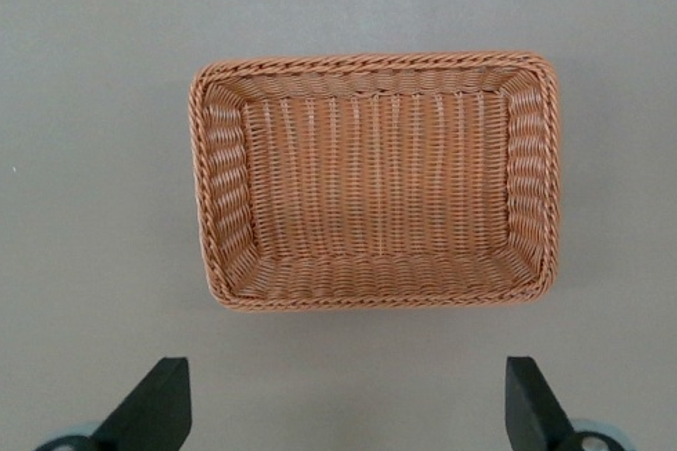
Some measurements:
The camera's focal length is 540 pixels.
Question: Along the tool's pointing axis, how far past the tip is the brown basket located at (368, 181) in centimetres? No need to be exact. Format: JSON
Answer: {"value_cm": 40}

